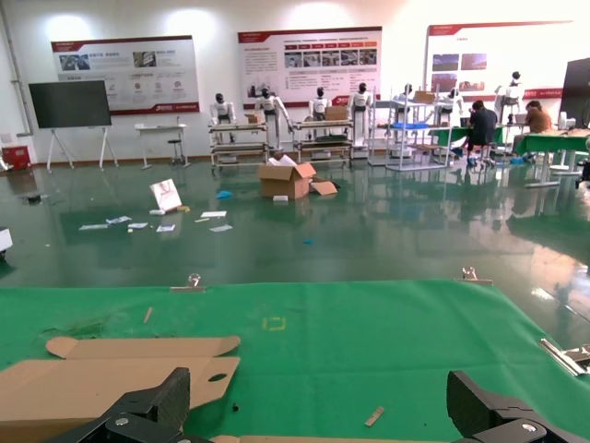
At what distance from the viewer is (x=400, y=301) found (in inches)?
27.08

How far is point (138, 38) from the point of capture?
18.722 feet

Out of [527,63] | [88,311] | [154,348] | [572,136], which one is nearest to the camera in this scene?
[154,348]

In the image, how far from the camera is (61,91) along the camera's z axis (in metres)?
5.789

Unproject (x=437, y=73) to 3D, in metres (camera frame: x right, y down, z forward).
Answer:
(2.363, -2.530, 6.036)

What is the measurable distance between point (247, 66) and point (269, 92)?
556mm

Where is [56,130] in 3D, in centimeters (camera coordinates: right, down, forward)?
(-415.1, -160.9, 617.2)

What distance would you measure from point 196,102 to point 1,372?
20.223 feet

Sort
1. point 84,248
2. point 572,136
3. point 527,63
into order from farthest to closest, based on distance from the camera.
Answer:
point 527,63
point 572,136
point 84,248

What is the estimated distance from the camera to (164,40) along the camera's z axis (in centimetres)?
573.0

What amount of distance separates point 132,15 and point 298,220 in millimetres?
4537

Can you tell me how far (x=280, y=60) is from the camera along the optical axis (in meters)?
6.010

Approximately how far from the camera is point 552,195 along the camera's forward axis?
14.504 feet

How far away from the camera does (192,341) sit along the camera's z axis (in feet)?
1.913

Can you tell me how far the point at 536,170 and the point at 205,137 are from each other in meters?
5.410

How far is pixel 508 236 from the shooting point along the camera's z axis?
324.3 centimetres

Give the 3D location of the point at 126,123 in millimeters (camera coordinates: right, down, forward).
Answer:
(-2955, -1744, 6230)

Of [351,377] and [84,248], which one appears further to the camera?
[84,248]

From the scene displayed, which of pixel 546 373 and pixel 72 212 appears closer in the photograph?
pixel 546 373

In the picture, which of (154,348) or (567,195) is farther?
(567,195)

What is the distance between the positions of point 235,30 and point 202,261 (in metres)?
4.509

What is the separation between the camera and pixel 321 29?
19.246 ft

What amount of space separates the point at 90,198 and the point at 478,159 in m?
5.825
